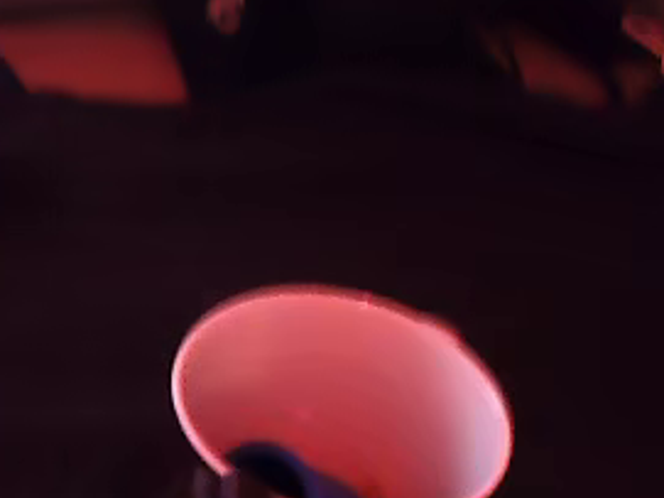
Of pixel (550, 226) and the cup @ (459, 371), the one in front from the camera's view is the cup @ (459, 371).
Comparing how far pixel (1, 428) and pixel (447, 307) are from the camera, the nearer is pixel (1, 428).
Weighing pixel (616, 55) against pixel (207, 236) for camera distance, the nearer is pixel (207, 236).
